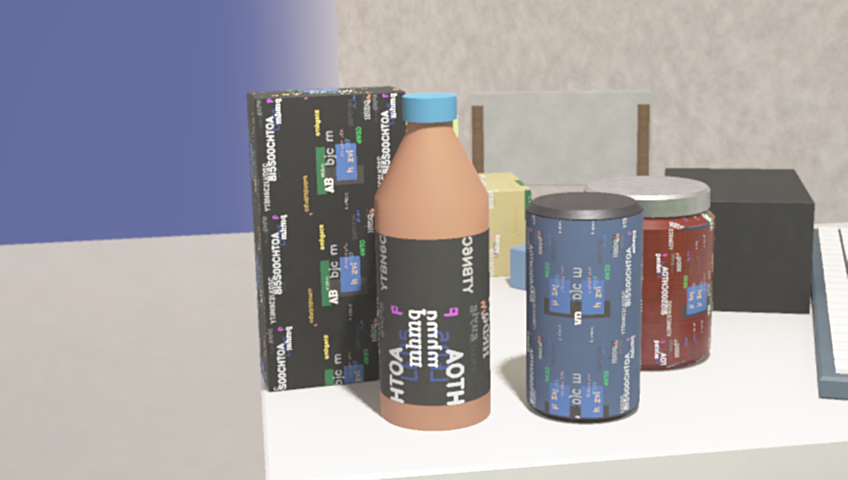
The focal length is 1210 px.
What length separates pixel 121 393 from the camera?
132.37 inches

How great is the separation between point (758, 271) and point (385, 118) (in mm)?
325

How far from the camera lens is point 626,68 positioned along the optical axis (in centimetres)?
460.1

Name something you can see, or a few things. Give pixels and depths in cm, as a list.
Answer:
- can (583, 305): 66.2 cm
- bottle (433, 276): 65.4 cm

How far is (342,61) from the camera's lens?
6.126 metres

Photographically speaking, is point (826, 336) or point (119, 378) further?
point (119, 378)

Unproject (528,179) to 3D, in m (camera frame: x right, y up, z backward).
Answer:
(0.244, 0.141, -2.825)

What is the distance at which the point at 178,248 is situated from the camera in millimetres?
5171

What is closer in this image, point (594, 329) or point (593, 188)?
point (594, 329)

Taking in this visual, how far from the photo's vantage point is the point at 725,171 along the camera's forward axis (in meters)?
1.006

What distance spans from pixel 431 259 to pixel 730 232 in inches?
12.52

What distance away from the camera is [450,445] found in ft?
2.142

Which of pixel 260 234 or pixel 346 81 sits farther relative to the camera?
pixel 346 81

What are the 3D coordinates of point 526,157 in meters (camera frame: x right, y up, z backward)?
(0.239, 0.192, -2.814)

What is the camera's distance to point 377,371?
75.7 cm

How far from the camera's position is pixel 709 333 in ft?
2.562

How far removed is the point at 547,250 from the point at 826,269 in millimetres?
374

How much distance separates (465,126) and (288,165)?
473.4 cm
